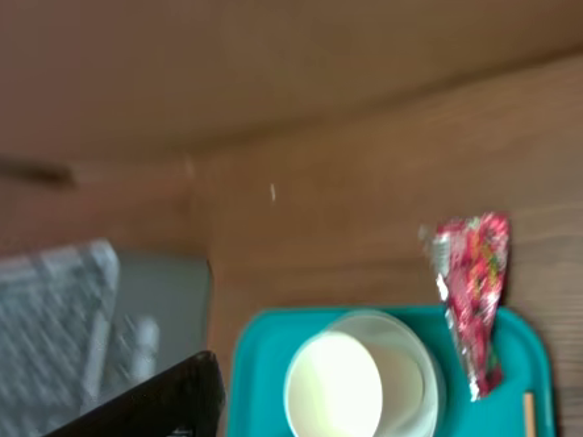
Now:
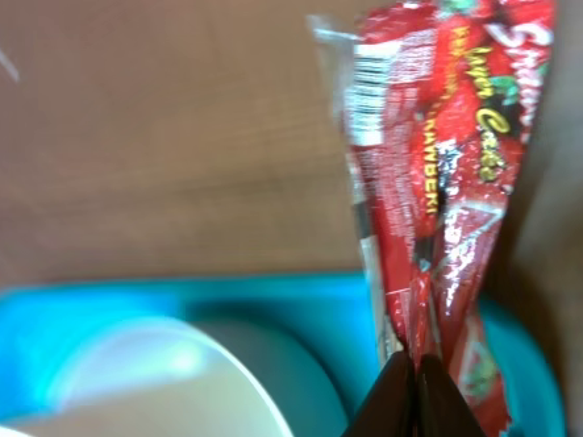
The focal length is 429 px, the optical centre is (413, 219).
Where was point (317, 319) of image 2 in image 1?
[432, 328]
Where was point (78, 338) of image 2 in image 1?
[292, 338]
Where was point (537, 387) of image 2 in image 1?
[537, 356]
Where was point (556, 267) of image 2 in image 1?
[550, 305]
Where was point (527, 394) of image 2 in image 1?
[533, 362]
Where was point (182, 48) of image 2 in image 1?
[373, 192]
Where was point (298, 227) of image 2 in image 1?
[425, 282]
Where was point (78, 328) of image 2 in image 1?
[293, 332]
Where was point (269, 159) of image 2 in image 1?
[413, 249]
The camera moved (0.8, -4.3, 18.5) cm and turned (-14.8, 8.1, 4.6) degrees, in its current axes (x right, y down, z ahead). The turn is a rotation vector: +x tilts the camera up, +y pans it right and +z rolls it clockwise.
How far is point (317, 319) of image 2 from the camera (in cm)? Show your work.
Same point in image 1: (432, 328)
Lens distortion: small
Corrected for the turn = (432, 328) rotated by (14.8, -8.1, -4.6) degrees = (375, 216)
Disparity in y = 216 - 319 = -103 px
Pixels from centre = 216 - 219 = -3 px
Depth = (focal length · move down - pixels from centre · move ahead) / disparity = (429 · (-4.3) - (-3) · 18.5) / (-103) = (-1844.7 - (-55.5)) / (-103) = -1789.2 / (-103) = 17.4 cm
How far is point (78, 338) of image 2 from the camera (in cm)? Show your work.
Same point in image 1: (292, 338)
Lens distortion: small
Corrected for the turn = (292, 338) rotated by (14.8, -8.1, -4.6) degrees = (235, 239)
Disparity in x = 235 - 78 = 157 px
Pixels from centre = 235 - 413 = -178 px
Depth = (focal length · move right - pixels from centre · move ahead) / disparity = (429 · 0.8 - (-178) · 18.5) / 157 = (343.2 - (-3293)) / 157 = 3636.2 / 157 = 23.2 cm
